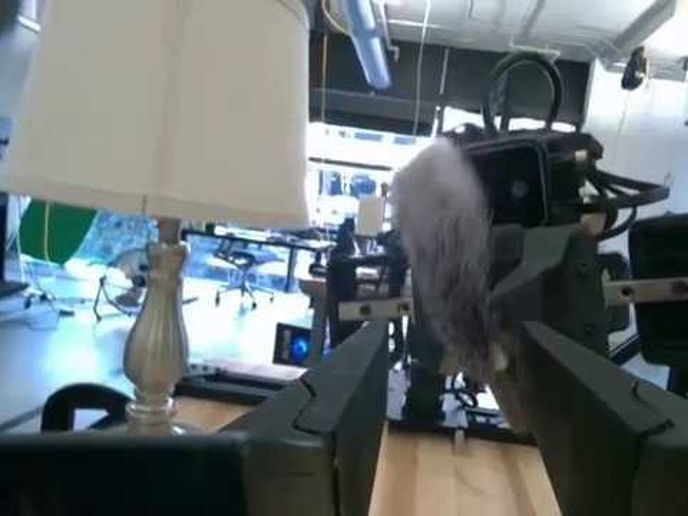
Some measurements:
Question: What's the sideways correction so the jaws line up with the lamp at pixel (161,131), in centimetres? Count right as positive.
Answer: -19.5

Question: How far ahead of the fingertips, in the direction they point, is the lamp at pixel (161,131), in centimetres?
Answer: 25.1

Question: In the tool frame, what's the up/down move from the current aim to the lamp at pixel (161,131), in centimetres? Use signs: + is down.
Answer: -3.1

